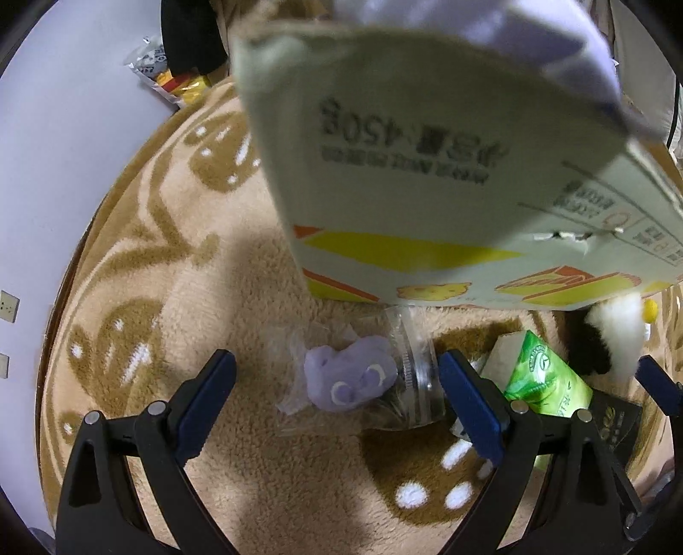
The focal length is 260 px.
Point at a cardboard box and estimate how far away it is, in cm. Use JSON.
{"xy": [430, 172], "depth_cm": 3.5}
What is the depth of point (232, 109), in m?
0.201
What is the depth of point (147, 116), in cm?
64.4
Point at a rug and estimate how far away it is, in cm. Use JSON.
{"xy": [183, 270], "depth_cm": 13.8}
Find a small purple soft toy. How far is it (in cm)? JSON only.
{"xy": [352, 376], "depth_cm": 10.3}
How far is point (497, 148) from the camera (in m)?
0.028
